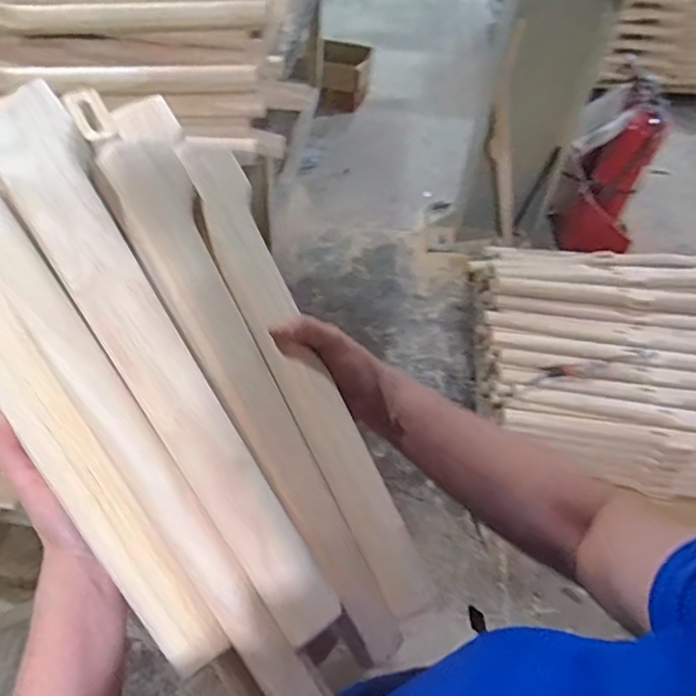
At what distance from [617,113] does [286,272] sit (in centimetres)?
120.3

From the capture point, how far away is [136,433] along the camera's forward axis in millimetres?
342

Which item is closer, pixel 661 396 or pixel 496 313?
pixel 661 396

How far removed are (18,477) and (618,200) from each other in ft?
6.958

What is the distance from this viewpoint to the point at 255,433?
389 mm

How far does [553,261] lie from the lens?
6.174 feet

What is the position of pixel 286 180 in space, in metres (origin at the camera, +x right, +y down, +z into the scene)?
(-0.266, -0.709, 2.456)

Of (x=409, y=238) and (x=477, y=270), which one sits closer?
(x=477, y=270)

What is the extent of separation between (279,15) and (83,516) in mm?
1811

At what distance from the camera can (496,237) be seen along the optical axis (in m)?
2.301

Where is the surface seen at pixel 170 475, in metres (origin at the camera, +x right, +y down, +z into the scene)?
(-0.109, 0.078, 0.339)

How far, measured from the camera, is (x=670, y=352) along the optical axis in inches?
62.59

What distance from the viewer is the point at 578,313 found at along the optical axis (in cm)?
169.3

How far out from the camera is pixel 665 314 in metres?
1.709

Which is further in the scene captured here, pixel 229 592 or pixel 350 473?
pixel 350 473

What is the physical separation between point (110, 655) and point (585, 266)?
1784mm

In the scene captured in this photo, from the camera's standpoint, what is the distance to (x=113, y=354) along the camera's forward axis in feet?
1.160

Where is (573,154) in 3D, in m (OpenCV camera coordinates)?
(0.785, -0.677, 2.118)

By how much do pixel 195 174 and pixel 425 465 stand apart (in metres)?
0.307

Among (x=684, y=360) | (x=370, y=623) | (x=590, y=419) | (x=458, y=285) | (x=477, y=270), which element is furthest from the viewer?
(x=458, y=285)

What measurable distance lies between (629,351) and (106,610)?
5.030ft

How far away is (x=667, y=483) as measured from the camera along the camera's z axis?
1473 millimetres

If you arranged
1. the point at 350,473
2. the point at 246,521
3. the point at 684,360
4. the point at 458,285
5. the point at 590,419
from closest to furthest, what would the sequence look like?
the point at 246,521 → the point at 350,473 → the point at 590,419 → the point at 684,360 → the point at 458,285
